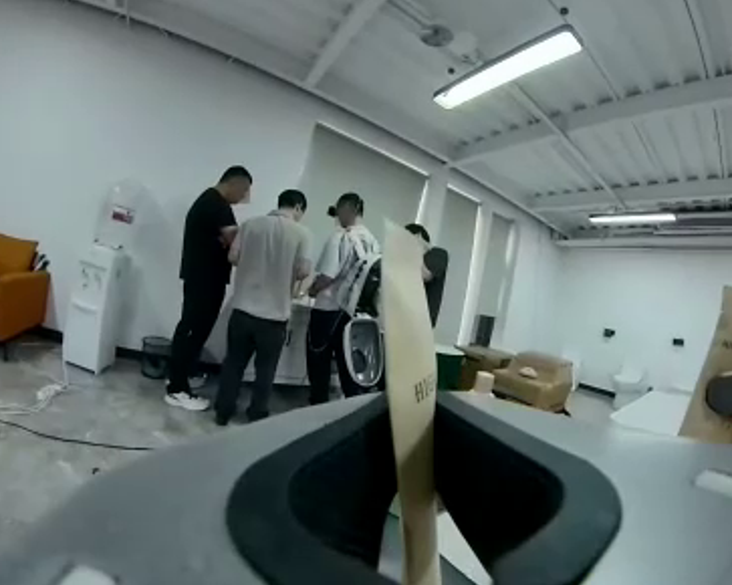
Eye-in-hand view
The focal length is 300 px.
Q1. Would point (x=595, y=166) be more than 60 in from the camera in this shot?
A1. yes

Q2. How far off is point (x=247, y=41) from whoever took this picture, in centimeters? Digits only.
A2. 213.5

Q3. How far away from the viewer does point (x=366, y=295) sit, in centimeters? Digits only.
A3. 204.4

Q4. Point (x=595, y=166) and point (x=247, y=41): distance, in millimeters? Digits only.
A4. 3906

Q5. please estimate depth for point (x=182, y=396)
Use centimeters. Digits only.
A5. 194.3

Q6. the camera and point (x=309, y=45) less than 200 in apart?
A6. yes

